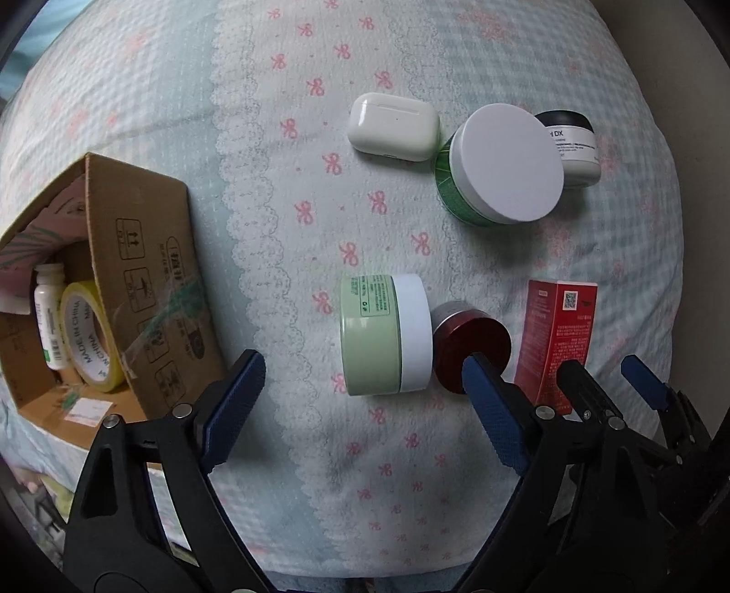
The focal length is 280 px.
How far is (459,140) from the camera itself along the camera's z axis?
134 millimetres

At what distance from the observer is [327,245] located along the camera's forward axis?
0.199m

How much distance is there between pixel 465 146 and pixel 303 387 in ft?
0.660

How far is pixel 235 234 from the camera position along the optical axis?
0.631ft

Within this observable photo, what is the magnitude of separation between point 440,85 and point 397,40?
0.064m

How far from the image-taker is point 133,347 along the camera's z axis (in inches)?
3.93

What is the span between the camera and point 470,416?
21.5 cm

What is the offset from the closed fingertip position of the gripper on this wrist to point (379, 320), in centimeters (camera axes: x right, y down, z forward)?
(0.8, -1.5, 1.7)

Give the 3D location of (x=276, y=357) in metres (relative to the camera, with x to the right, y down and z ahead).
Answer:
(-0.068, 0.058, 0.204)

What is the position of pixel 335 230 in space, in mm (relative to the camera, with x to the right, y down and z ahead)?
(-21, -37, 198)

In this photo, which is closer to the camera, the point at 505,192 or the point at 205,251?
the point at 505,192

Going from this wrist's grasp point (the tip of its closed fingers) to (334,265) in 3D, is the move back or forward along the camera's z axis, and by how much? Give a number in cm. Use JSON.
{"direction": "forward", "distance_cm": 7.0}

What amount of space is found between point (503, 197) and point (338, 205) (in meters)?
0.113

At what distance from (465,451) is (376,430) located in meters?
0.094

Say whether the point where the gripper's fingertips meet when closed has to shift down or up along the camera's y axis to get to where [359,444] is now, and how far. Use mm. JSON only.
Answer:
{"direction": "down", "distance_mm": 103}

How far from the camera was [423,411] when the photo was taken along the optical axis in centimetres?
20.8

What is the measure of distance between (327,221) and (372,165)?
53mm

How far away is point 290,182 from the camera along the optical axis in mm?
193

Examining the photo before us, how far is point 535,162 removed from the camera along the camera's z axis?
13.3cm

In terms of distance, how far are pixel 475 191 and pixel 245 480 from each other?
0.318 m

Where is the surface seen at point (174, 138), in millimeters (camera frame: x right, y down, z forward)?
(-168, -127, 181)

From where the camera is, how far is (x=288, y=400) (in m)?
0.207

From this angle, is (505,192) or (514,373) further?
(514,373)

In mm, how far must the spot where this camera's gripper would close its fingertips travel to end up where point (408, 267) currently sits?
90
